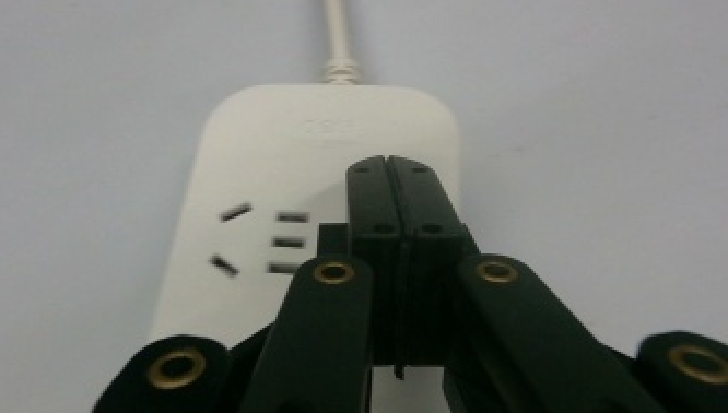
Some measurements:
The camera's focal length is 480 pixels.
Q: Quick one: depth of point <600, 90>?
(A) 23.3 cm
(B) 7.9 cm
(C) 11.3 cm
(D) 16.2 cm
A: D
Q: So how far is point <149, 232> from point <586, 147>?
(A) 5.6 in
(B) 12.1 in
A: A
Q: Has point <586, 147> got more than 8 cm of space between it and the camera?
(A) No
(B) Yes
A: B
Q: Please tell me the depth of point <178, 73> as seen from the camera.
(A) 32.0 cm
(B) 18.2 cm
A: B
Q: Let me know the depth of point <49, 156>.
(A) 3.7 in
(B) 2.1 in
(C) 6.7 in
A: C
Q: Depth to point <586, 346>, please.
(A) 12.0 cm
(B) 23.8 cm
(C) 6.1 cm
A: C
